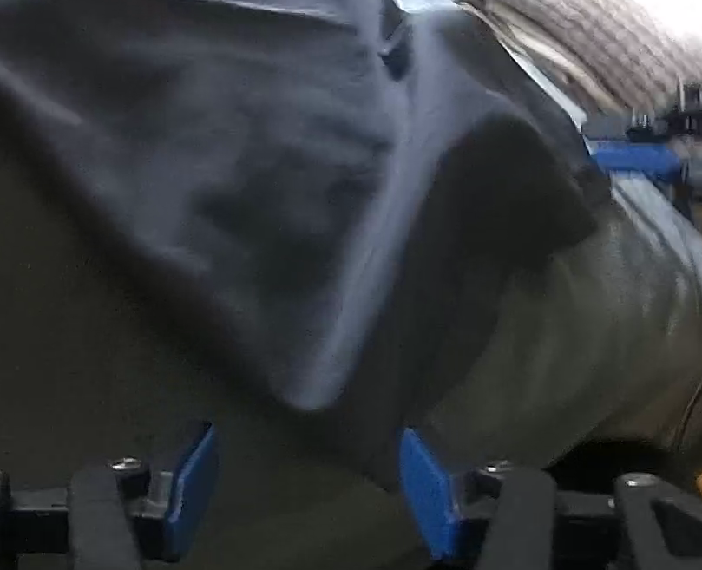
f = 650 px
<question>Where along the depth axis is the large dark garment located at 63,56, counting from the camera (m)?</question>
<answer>0.176 metres or so.</answer>
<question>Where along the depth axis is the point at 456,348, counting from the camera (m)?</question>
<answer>0.227 metres or so.</answer>
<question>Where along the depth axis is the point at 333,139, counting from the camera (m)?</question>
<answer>0.230 metres or so.</answer>
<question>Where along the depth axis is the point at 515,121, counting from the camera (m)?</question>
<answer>0.233 metres or so.</answer>
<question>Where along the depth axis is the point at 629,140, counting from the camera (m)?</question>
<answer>0.355 metres or so.</answer>
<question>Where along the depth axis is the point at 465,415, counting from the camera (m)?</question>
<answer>0.228 metres or so.</answer>
